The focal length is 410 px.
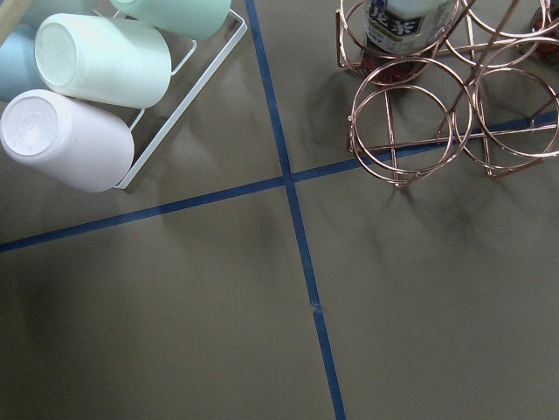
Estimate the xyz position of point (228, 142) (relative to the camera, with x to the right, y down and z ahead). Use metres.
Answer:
(-0.055, -0.075, 0.437)

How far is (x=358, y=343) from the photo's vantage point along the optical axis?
40.5 cm

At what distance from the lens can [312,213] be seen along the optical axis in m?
0.42

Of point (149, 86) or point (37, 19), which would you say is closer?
point (149, 86)

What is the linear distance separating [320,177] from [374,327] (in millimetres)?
160

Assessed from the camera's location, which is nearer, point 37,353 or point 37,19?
point 37,19

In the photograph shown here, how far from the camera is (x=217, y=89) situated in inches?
17.39

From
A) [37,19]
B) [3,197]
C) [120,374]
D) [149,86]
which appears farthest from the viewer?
[3,197]

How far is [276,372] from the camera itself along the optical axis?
41.7 cm

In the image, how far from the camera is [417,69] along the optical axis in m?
0.38

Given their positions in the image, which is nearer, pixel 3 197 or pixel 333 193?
pixel 333 193

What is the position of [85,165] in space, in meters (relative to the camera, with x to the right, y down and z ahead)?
(-0.153, -0.037, 0.319)

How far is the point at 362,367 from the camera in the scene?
0.40 meters

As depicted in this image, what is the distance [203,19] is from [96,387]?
1.294 feet

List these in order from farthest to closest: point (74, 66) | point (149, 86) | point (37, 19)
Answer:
point (37, 19), point (149, 86), point (74, 66)

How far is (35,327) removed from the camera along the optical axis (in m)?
0.46

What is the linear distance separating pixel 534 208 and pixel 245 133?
0.29 meters

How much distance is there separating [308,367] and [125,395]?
20.4 cm

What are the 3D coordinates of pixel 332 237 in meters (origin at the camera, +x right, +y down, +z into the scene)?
(0.053, 0.026, 0.414)

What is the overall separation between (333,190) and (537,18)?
0.826ft

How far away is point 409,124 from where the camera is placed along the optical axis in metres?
0.41

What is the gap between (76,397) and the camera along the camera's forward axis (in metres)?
0.45

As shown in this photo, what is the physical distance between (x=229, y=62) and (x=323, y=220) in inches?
7.86
